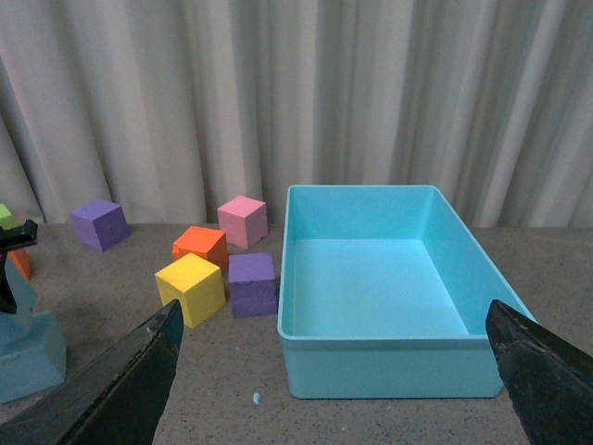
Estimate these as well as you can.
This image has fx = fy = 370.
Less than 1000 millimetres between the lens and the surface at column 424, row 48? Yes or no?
yes

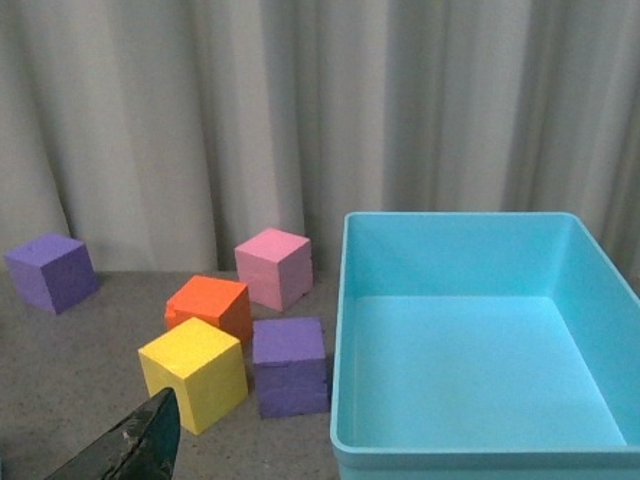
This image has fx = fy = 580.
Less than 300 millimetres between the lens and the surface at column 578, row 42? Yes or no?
no

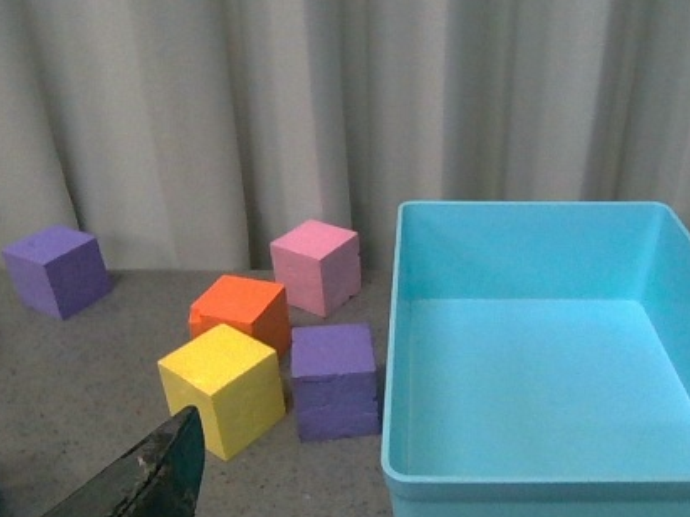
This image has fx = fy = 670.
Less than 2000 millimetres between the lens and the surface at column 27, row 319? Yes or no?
yes

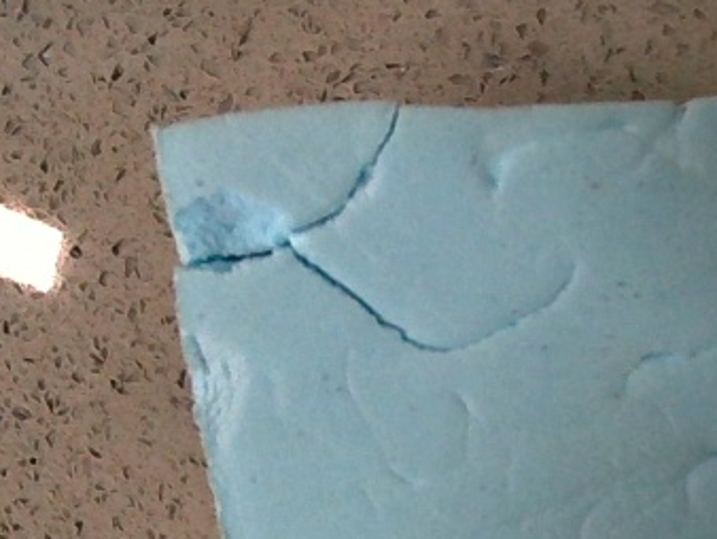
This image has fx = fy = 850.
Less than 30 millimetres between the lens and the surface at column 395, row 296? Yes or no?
no

